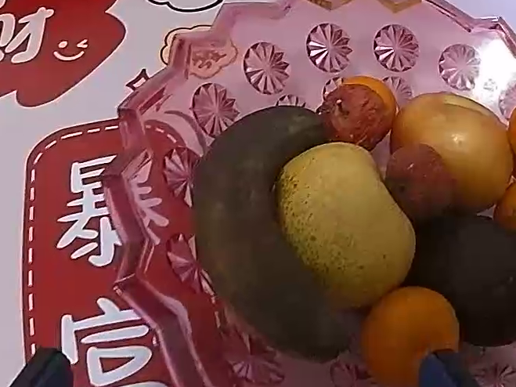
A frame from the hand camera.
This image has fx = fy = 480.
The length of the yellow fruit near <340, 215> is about 2.5 in.
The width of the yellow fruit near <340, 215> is 1.7 in.
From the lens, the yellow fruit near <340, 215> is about 6.9 in away.
